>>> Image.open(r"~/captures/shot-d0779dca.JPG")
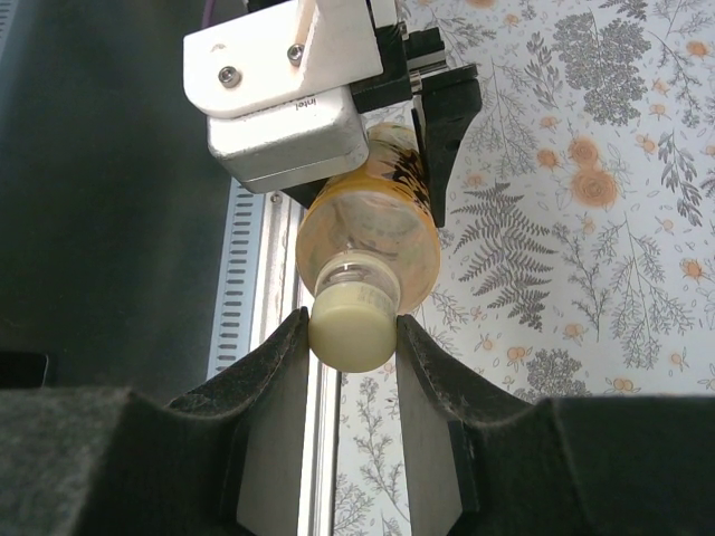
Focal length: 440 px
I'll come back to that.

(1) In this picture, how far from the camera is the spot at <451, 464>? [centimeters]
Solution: Seen from the camera, the spot at <451, 464> lies at a depth of 5.6 centimeters.
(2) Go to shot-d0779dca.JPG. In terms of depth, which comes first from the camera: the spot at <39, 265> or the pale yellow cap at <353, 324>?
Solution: Looking at the spot at <39, 265> and the pale yellow cap at <353, 324>, the camera sits closer to the pale yellow cap at <353, 324>.
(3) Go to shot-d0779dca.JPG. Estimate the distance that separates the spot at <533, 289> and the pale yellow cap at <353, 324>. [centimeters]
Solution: The direct distance between the spot at <533, 289> and the pale yellow cap at <353, 324> works out to 33.9 centimeters.
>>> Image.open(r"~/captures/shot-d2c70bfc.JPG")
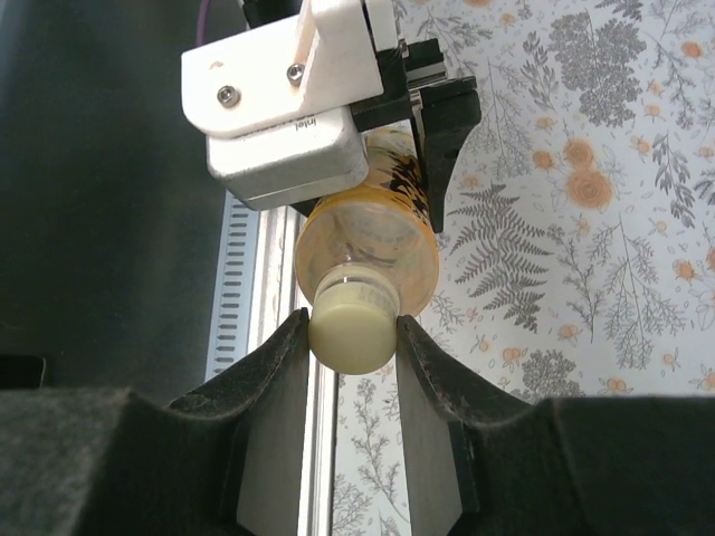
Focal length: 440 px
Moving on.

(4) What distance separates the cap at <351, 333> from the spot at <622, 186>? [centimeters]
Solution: Going straight from the cap at <351, 333> to the spot at <622, 186> covers 43.4 centimeters.
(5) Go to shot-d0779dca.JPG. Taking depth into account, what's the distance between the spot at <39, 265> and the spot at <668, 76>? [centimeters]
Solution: In the real scene, the spot at <39, 265> and the spot at <668, 76> are separated by 72.7 centimeters, point to point.
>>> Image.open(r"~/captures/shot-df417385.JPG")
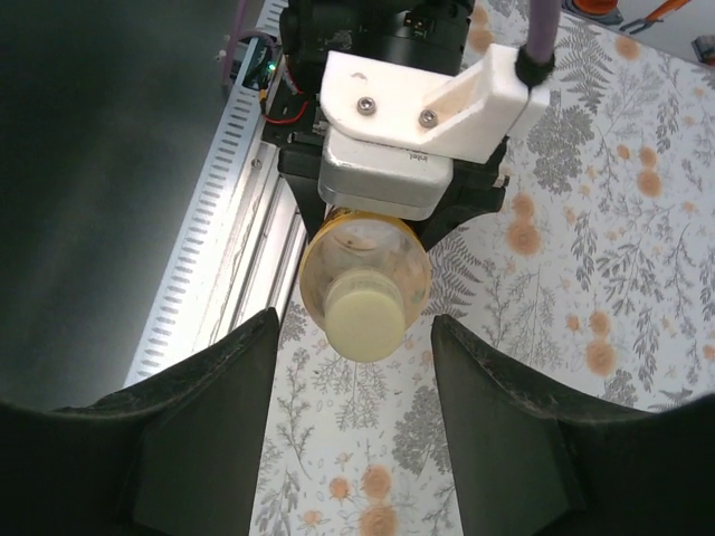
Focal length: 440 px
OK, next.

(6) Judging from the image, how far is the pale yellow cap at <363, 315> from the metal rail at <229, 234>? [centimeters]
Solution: The distance separating the pale yellow cap at <363, 315> and the metal rail at <229, 234> is roughly 35.4 centimeters.
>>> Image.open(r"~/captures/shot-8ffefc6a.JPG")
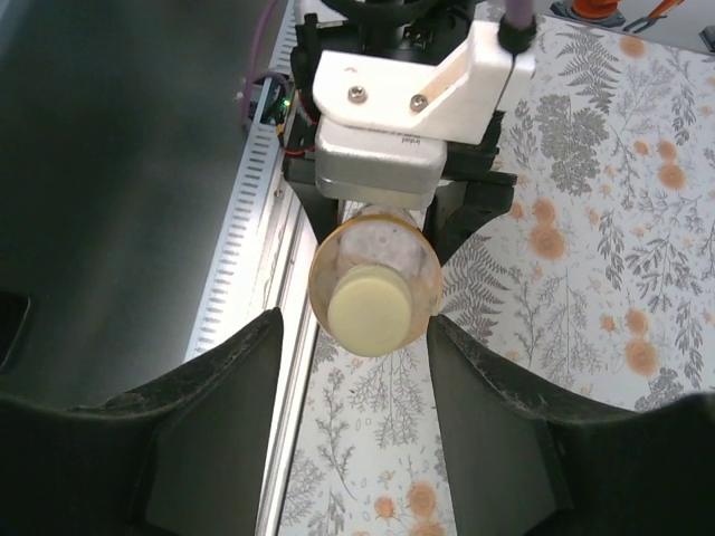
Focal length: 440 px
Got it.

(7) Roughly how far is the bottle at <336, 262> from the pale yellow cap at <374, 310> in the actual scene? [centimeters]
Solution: The distance separating the bottle at <336, 262> and the pale yellow cap at <374, 310> is roughly 3.7 centimeters.
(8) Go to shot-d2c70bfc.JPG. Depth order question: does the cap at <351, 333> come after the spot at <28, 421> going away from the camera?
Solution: Yep.
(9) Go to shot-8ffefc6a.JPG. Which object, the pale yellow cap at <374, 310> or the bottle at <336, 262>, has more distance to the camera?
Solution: Ranking the pale yellow cap at <374, 310> and the bottle at <336, 262> by depth, the farther comes out as the bottle.
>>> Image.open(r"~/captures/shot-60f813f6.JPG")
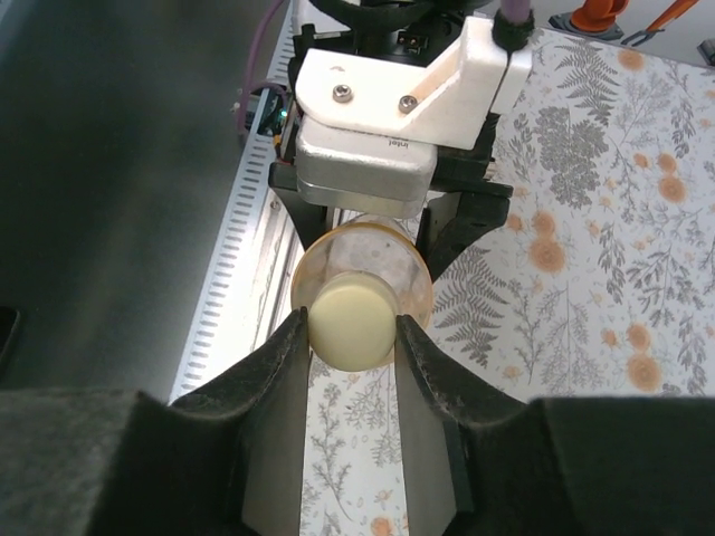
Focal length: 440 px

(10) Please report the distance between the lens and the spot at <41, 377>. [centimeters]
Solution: From the lens, the spot at <41, 377> is about 43.0 centimeters away.
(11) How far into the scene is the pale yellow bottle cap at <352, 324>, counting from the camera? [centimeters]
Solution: The distance between the lens and the pale yellow bottle cap at <352, 324> is 14.1 centimeters.
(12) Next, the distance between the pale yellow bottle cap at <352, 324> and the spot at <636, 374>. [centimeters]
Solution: The actual distance between the pale yellow bottle cap at <352, 324> and the spot at <636, 374> is close to 49.9 centimeters.
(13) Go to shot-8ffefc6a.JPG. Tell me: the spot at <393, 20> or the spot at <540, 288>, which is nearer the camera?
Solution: Depth-wise, of the spot at <393, 20> and the spot at <540, 288>, the nearer is the spot at <393, 20>.
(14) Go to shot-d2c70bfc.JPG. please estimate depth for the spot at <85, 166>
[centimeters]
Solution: The spot at <85, 166> sits 50.9 centimeters from the camera.
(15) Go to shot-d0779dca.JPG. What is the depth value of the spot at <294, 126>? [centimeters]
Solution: The spot at <294, 126> lies at roughly 11.6 centimeters from the camera.
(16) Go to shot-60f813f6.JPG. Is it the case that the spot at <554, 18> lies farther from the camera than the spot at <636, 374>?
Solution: Yep.
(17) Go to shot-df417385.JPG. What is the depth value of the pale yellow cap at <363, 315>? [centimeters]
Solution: By my estimate, the pale yellow cap at <363, 315> is 15.7 centimeters from the camera.
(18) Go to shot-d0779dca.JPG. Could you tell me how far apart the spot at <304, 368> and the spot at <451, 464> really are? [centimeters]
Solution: Taking depth into account, the spot at <304, 368> and the spot at <451, 464> are 6.2 centimeters apart.
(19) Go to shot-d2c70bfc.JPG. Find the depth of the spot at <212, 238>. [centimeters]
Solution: Relative to the camera, the spot at <212, 238> sits at a depth of 47.3 centimeters.
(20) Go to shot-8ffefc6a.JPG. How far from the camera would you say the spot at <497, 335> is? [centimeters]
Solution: The spot at <497, 335> appears at a camera distance of 50.4 centimeters.
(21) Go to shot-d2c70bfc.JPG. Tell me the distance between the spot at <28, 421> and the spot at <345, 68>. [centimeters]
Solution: Measured in 3D, the distance from the spot at <28, 421> to the spot at <345, 68> is 9.2 centimeters.
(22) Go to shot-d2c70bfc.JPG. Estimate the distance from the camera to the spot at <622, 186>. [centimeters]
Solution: From where the picture was taken, the spot at <622, 186> is about 45.4 centimeters away.
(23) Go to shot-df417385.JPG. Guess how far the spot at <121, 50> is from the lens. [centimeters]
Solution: Along the camera's viewing axis, the spot at <121, 50> is 49.7 centimeters out.
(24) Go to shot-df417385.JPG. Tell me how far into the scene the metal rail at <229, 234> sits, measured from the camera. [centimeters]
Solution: The range from the camera to the metal rail at <229, 234> is 47.7 centimeters.
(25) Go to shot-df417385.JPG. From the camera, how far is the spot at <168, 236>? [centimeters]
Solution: Seen from the camera, the spot at <168, 236> lies at a depth of 46.4 centimeters.
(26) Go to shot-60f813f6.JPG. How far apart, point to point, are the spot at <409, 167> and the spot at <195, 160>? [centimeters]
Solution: Between the spot at <409, 167> and the spot at <195, 160>, the distance is 45.9 centimeters.
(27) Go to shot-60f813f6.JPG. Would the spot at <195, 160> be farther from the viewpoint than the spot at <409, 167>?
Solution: Yep.
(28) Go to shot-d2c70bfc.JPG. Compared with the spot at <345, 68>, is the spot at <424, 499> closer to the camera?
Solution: Yep.
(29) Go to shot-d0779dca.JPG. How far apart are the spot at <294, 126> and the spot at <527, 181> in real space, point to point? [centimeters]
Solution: Straight-line distance, the spot at <294, 126> to the spot at <527, 181>: 39.9 centimeters.
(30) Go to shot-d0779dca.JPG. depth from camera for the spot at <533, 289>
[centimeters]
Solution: Relative to the camera, the spot at <533, 289> sits at a depth of 42.8 centimeters.
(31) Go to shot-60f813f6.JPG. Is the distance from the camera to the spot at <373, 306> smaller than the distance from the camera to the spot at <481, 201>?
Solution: Yep.
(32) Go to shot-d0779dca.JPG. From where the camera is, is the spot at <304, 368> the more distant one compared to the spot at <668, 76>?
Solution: Nope.
